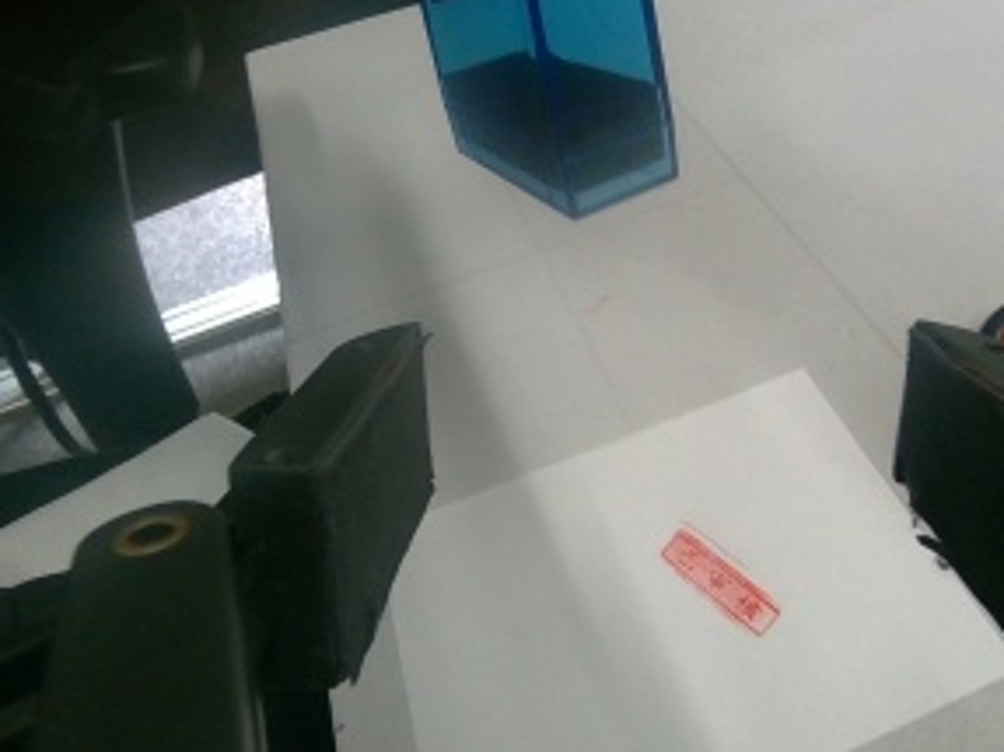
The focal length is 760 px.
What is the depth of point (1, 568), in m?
0.26
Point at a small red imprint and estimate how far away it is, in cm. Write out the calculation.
Pixel: (697, 564)
Edges: (673, 542), (772, 625)
Size in pixels = sqrt((772 - 673)^2 + (625 - 542)^2) = 129 px
Real size: about 3.5 cm
Distance = focal length * real size / size in pixels = 760 * 3.5 / 129 = 20.6 cm
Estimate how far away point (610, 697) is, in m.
0.20
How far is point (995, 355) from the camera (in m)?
0.09
